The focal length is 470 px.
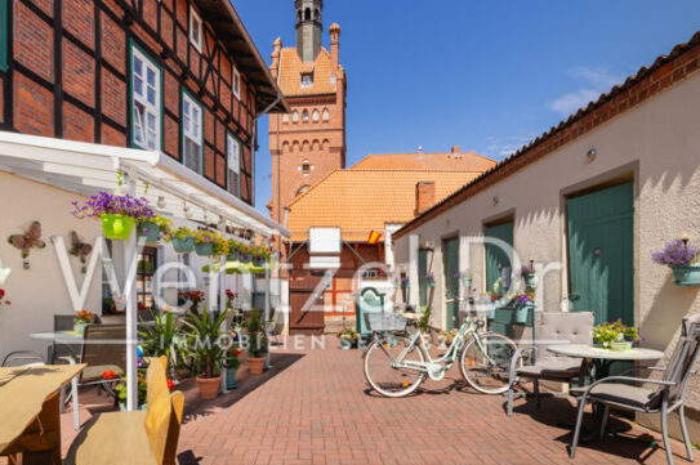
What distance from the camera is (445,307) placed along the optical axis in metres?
10.1

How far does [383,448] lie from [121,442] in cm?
209

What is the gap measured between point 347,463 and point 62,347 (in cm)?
385

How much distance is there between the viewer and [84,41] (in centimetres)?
663

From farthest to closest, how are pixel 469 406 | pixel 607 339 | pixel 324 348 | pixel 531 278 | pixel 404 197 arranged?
pixel 404 197 > pixel 324 348 > pixel 531 278 > pixel 469 406 > pixel 607 339

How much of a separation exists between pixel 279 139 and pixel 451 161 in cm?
1364

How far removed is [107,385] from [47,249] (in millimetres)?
2252

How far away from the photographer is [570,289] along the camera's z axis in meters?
5.66

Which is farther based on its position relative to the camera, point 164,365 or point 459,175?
point 459,175

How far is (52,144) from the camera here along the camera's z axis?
3.75m

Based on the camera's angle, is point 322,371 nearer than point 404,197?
Yes

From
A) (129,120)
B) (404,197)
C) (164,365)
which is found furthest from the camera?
(404,197)

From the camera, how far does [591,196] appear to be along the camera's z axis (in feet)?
18.1

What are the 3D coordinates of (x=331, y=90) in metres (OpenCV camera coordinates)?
(-1.14, -7.62, 27.39)

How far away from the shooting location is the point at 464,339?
19.1 ft

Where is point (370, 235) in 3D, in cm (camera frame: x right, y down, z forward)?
(59, 17, 1496)

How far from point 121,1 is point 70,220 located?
370cm

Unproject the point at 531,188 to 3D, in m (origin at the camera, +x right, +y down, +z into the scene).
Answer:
(2.40, -0.53, 6.67)

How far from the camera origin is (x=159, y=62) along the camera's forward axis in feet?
28.5

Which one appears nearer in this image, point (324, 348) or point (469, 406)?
point (469, 406)

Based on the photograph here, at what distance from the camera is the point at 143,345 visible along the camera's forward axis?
5.06 metres

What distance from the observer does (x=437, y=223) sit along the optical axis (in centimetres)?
1079

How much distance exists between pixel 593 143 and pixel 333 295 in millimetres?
10109
